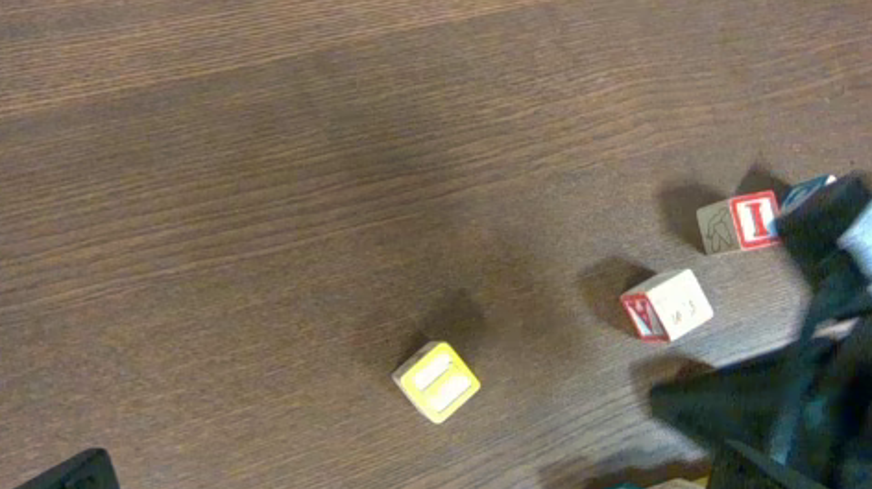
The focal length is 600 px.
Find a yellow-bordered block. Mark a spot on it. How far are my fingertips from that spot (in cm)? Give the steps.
Where the fingertips would meet: pixel (412, 479), depth ≈ 9.5 cm
Yellow-bordered block: pixel (438, 382), depth ≈ 29.3 cm
Forward = object depth - fingertip depth = 29.3 - 9.5 = 19.8 cm
Right of the fingertips ≈ 1.1 cm
Down from the fingertips ≈ 2.2 cm
Distance = sqrt(forward^2 + right^2 + down^2) = sqrt(19.8^2 + 1.1^2 + 2.2^2) = 20.0 cm
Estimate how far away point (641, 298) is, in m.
0.326
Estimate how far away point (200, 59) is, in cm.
32.3
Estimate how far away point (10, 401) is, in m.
0.287
